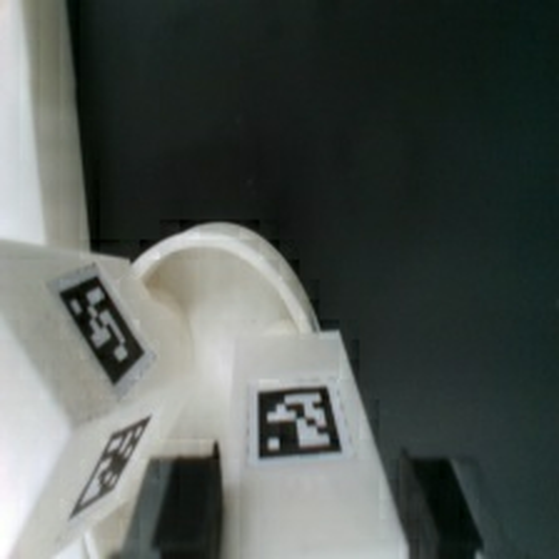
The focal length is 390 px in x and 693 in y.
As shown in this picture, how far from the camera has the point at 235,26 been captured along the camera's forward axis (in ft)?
0.54

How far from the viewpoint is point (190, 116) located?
0.552 feet

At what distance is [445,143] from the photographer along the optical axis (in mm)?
163

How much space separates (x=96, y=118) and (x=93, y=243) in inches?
1.20

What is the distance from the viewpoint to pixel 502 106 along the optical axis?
0.16m

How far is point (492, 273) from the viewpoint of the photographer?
167 mm

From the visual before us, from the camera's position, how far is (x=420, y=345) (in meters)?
0.17

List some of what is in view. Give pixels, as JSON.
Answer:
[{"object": "curved white seat", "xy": [220, 270]}]

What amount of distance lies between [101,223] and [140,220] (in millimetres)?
18

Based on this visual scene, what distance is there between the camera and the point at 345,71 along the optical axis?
0.16 meters

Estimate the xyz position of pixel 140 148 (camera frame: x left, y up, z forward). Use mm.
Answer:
(61, 31, 170)

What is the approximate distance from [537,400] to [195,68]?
0.17 metres

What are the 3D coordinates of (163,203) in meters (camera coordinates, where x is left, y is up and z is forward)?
(0.053, 0.018, 0.173)

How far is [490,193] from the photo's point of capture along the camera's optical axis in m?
0.16

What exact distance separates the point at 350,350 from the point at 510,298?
0.224 ft
